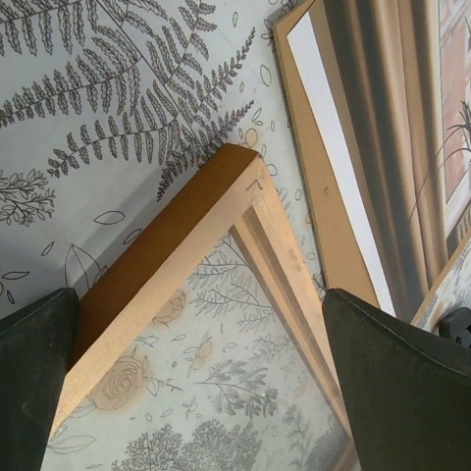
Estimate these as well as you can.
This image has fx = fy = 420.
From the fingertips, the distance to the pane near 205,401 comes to 4.5 inches.
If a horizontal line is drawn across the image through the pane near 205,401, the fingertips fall above it.
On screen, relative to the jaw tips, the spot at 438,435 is lower.
